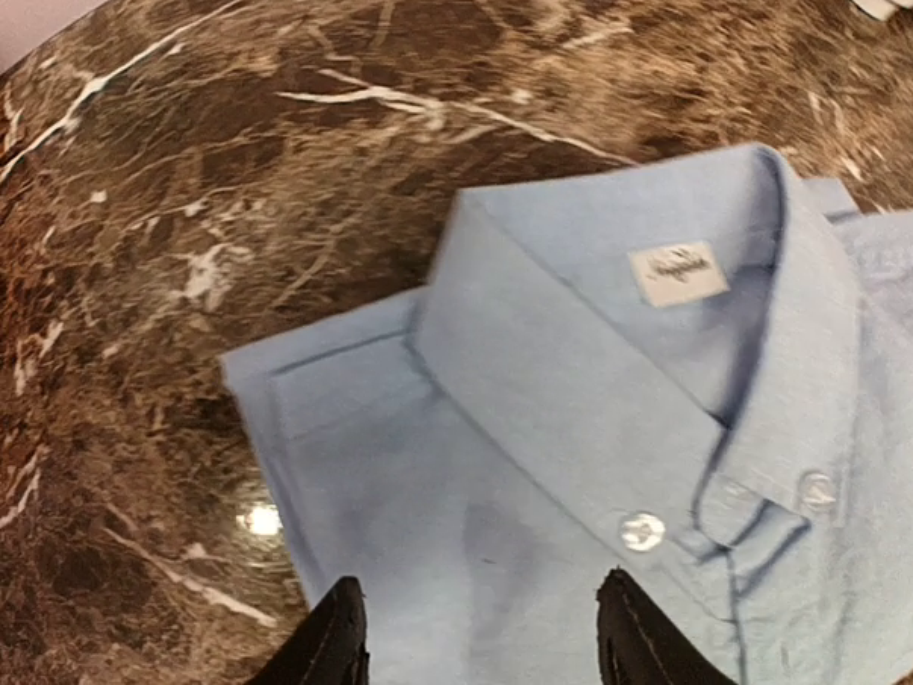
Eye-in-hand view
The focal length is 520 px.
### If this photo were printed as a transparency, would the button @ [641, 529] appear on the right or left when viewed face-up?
right

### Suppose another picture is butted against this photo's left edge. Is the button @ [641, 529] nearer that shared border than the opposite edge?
no

